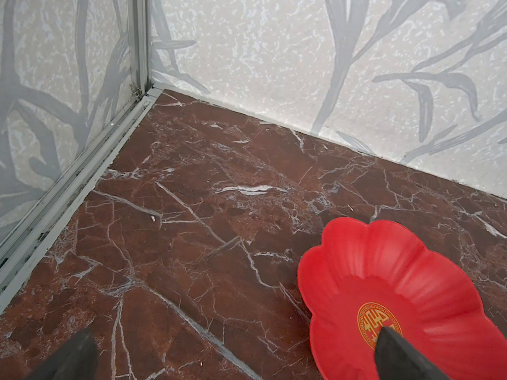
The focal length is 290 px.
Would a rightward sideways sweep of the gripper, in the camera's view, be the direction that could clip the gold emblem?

Yes.

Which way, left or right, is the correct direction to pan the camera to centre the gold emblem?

Right.

